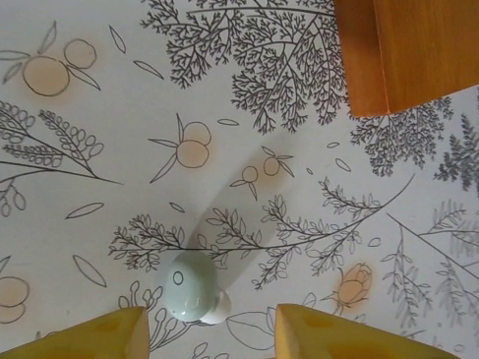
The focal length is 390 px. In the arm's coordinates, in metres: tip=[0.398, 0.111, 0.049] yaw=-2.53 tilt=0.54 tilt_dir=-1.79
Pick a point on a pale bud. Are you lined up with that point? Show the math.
Pale bud: pixel (191, 295)
Going straight down, the gripper lands at: (181, 293)
Error right in the image ≈ 0.003 m
Error up in the image ≈ -0.001 m
Image right, in the arm's axes = (cos(yaw), sin(yaw)) = (cos(-2.53), sin(-2.53)) = (-0.819, -0.574)
Image up, in the arm's axes = (-sin(yaw), cos(yaw)) = (0.574, -0.819)
Move = error right × image right + error up × image up = 0.003 × (-0.819, -0.574) + (-0.001) × (0.574, -0.819) = (-0.003, -0.001) m
New position = tip + move = (0.398, 0.111) + (-0.003, -0.001) = (0.395, 0.110) m
Distance to move = √((-0.003)² + (-0.001)²) = 0.003 m
Lined up (within 0.02 m)? 0.003 < 0.02, so yes
